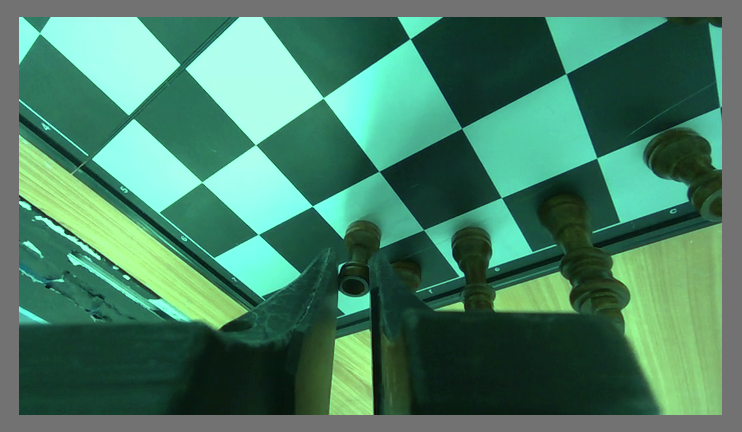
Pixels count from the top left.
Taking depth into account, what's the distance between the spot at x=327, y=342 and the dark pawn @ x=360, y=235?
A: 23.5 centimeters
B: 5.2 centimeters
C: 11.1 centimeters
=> B
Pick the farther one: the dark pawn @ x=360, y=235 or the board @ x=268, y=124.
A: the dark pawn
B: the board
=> A
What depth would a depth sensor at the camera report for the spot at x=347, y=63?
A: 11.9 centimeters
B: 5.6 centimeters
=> A
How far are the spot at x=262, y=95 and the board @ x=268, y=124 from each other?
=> 1.1 centimeters
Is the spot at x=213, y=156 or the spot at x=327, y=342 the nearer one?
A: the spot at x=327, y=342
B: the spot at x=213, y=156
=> A
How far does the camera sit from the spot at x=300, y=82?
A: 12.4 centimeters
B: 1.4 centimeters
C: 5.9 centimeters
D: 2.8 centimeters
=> A
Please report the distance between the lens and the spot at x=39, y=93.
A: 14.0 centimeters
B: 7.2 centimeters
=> A
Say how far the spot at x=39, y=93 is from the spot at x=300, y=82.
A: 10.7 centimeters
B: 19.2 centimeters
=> A
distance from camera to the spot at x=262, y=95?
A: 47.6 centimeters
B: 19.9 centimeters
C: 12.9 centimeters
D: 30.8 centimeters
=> C
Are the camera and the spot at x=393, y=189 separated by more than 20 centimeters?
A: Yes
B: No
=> B
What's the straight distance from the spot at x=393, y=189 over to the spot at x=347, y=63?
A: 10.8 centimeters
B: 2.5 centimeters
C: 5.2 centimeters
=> C
